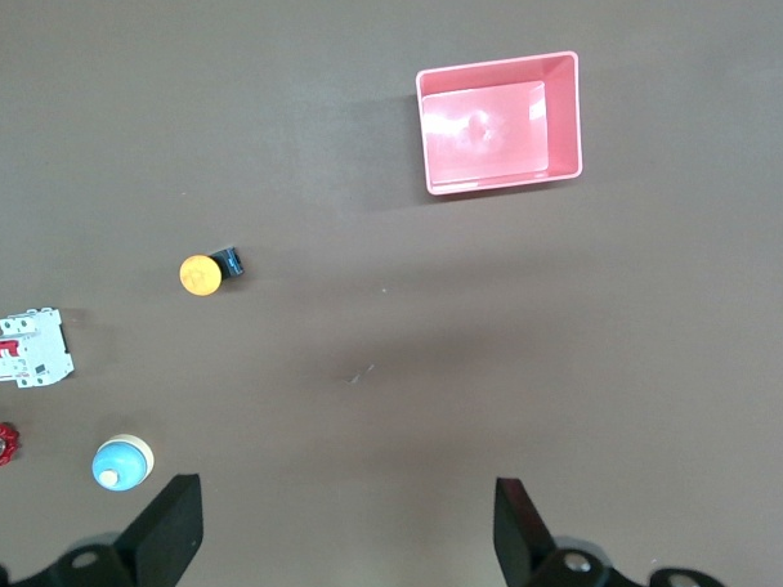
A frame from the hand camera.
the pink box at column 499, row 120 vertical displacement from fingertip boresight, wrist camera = Up by 21 cm
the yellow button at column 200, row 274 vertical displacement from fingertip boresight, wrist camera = Up by 6 cm
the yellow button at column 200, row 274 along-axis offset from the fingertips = 32 cm
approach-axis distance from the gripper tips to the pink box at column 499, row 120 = 37 cm
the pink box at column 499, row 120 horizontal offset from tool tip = Right by 13 cm
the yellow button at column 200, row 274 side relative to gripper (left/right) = Left
